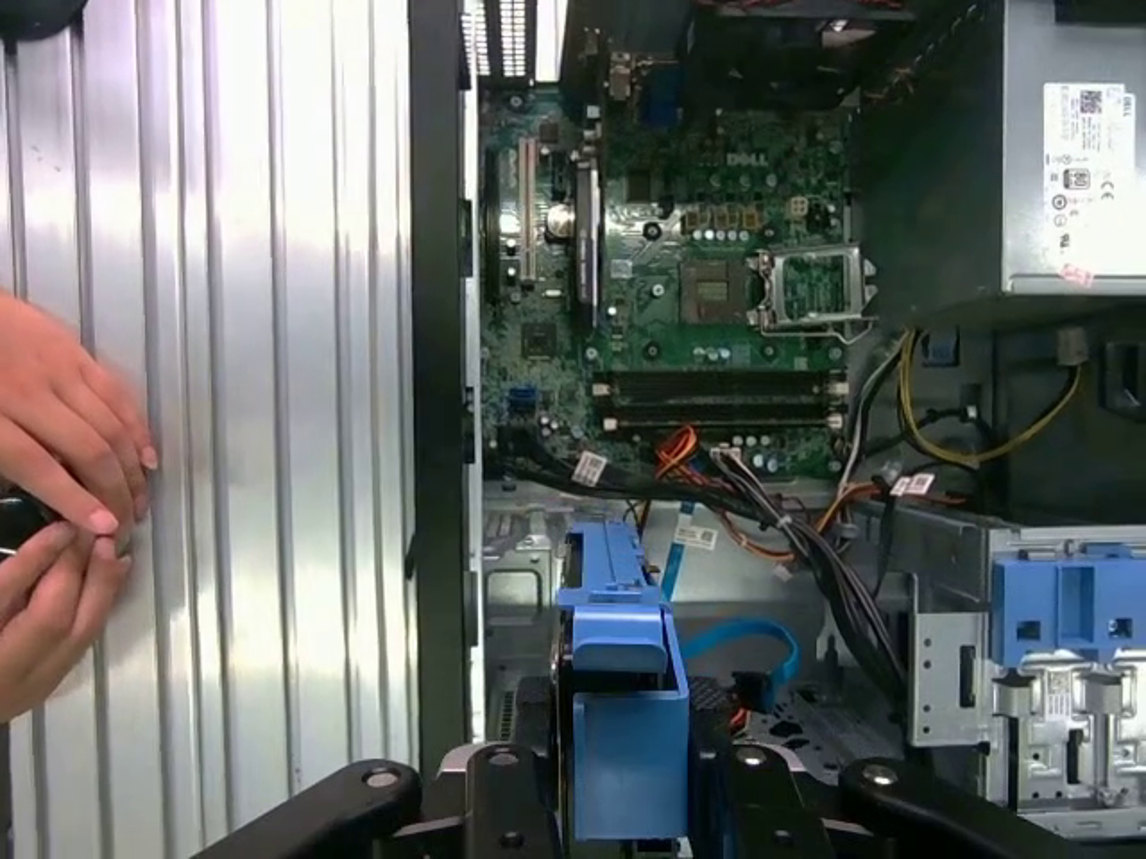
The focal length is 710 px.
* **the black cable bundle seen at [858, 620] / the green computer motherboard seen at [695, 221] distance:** 9.9 inches
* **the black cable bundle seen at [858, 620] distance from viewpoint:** 14.2 inches
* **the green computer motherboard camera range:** 17.4 inches
